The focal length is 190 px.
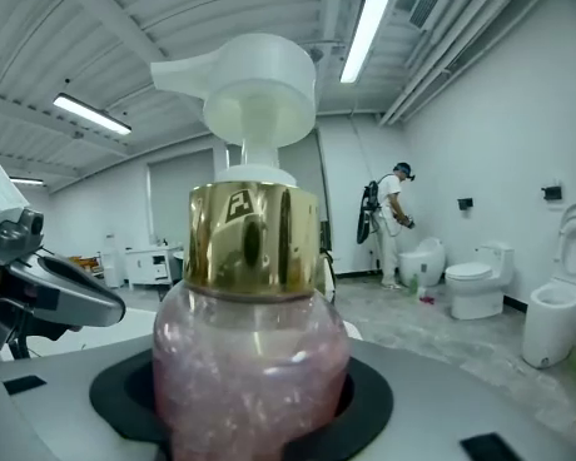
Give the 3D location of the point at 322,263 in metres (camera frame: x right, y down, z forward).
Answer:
(0.310, 0.293, 1.688)

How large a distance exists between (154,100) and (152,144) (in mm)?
1124

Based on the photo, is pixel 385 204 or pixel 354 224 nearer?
pixel 385 204

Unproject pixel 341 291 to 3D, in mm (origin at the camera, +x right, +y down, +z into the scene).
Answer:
(721, 797, 2470)

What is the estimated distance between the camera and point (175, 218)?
2994 millimetres

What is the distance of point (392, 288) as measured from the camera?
2.343 metres

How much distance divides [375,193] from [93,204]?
545.2 cm

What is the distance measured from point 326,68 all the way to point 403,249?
8.898ft

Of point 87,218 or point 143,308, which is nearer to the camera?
point 143,308

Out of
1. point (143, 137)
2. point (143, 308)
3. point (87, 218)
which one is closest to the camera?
point (143, 308)

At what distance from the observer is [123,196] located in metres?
2.873

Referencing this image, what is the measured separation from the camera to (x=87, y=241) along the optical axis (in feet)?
9.375

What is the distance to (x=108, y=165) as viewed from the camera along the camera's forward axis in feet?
8.698

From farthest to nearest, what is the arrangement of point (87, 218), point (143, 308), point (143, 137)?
point (87, 218) → point (143, 137) → point (143, 308)

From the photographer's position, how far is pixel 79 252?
2.860 metres

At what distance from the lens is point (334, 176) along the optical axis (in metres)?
2.967

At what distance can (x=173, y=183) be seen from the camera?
2979 mm

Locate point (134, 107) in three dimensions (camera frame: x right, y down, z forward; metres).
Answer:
(-1.970, -1.713, 1.743)

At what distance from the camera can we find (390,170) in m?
2.891

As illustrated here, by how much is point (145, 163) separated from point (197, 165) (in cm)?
113.7

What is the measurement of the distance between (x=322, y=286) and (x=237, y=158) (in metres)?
2.462

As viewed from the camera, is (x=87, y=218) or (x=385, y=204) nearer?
(x=385, y=204)

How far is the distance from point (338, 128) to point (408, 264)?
2.281 meters
